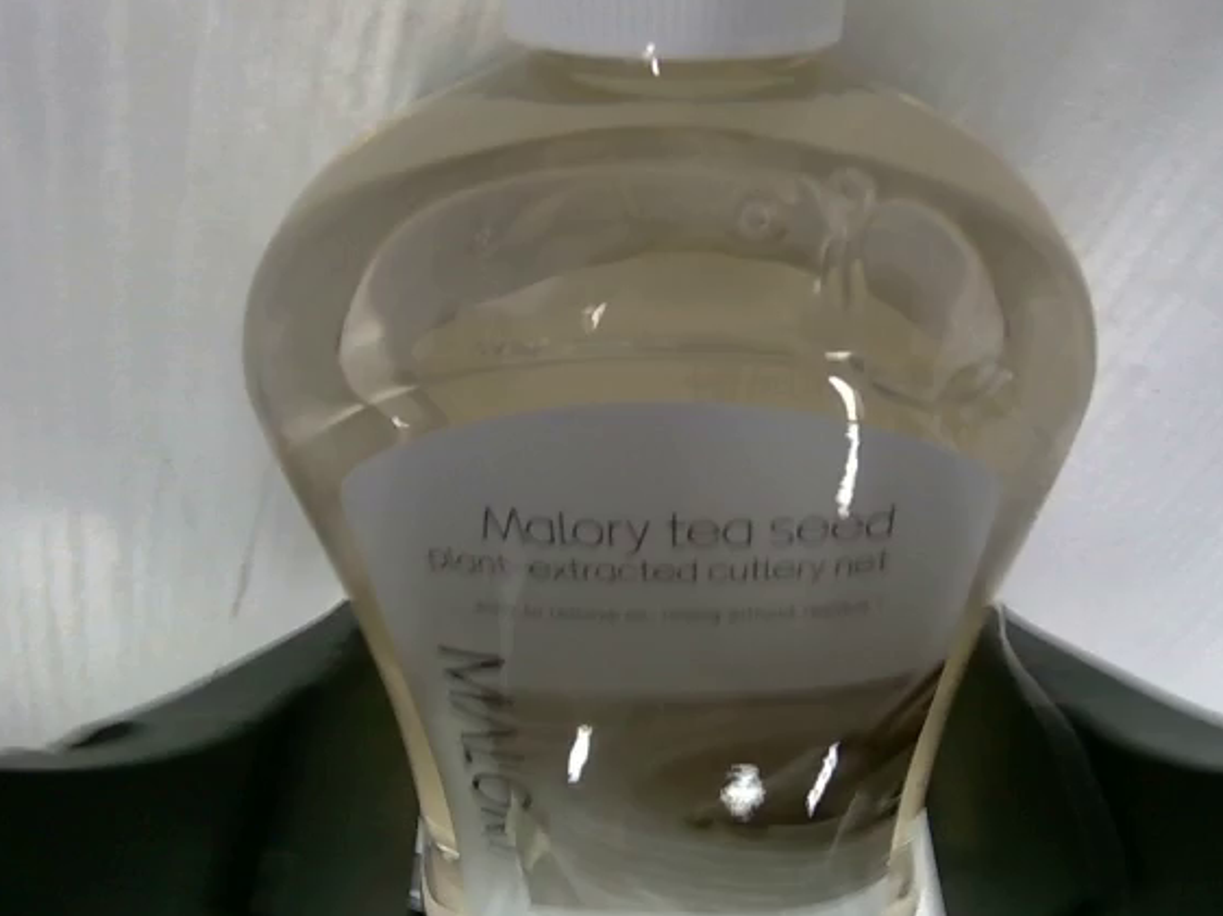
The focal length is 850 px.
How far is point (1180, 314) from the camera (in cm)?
12.7
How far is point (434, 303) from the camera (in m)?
0.09
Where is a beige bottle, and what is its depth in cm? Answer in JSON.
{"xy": [669, 355], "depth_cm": 8.4}
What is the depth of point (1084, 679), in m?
0.09
